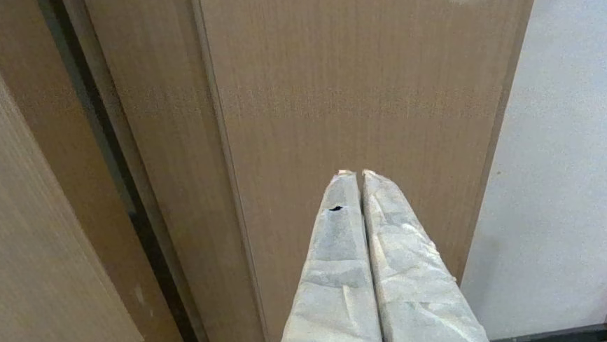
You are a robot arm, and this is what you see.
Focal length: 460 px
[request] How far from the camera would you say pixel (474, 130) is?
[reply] I'd say 33.3 cm.
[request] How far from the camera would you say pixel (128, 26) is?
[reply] I'd say 30.3 cm.
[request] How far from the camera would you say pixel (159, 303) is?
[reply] I'd say 41.7 cm.
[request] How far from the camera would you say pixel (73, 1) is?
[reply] I'd say 29.2 cm.
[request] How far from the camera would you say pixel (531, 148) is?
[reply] I'd say 54.6 cm.
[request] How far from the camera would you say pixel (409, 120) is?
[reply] I'd say 31.9 cm.
